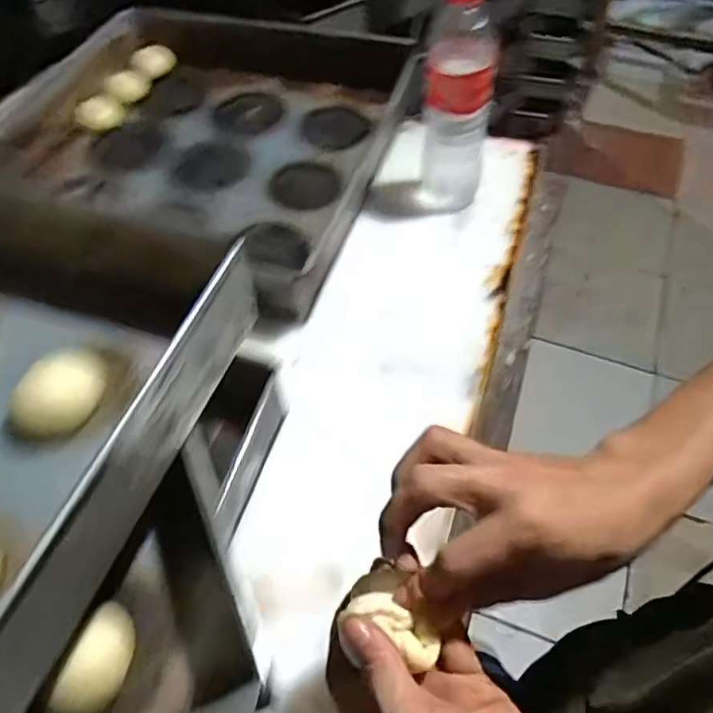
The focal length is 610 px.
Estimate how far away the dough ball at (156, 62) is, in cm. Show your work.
Edge pixels: (129, 61), (177, 61)
True size: about 6.6 cm
Size in the image = 177 - 129 = 48 px
Depth = focal length * true size / size in the image = 610 * 6.6 / 48 = 83.9 cm
